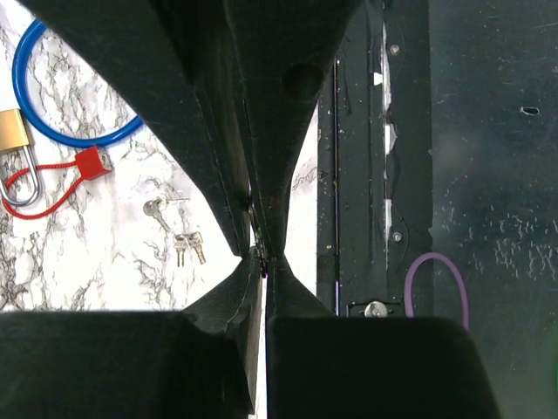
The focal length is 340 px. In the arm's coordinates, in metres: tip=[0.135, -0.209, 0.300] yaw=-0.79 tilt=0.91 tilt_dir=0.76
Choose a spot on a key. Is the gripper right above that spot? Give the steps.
Key: pixel (194, 239)
Going straight down, the gripper lands at: (270, 237)
Gap right in the image ≈ -0.095 m
Gap up in the image ≈ -0.003 m
Image right, in the arm's axes = (cos(yaw), sin(yaw)) = (cos(-0.79), sin(-0.79)) = (0.704, -0.710)
Image up, in the arm's axes = (-sin(yaw), cos(yaw)) = (0.710, 0.704)
Move = gap right * image right + gap up * image up = -0.095 * (0.704, -0.710) + (-0.003) * (0.710, 0.704) = (-0.069, 0.065) m
Target = tip + move = (0.135, -0.209) + (-0.069, 0.065) = (0.066, -0.144) m
Length of the move = sqrt((-0.069)^2 + 0.065^2) = 0.095 m
Lined up (within 0.02 m)? 0.095 >= 0.02, so no
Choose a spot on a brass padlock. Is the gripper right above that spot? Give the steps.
Brass padlock: pixel (14, 137)
Going straight down, the gripper lands at: (270, 237)
Gap right in the image ≈ -0.305 m
Gap up in the image ≈ 0.120 m
Image right, in the arm's axes = (cos(yaw), sin(yaw)) = (cos(-0.79), sin(-0.79)) = (0.704, -0.710)
Image up, in the arm's axes = (-sin(yaw), cos(yaw)) = (0.710, 0.704)
Move = gap right * image right + gap up * image up = -0.305 * (0.704, -0.710) + 0.120 * (0.710, 0.704) = (-0.130, 0.301) m
Target = tip + move = (0.135, -0.209) + (-0.130, 0.301) = (0.005, 0.092) m
Length of the move = sqrt((-0.130)^2 + 0.301^2) = 0.328 m
Lined up (within 0.02 m)? 0.328 >= 0.02, so no
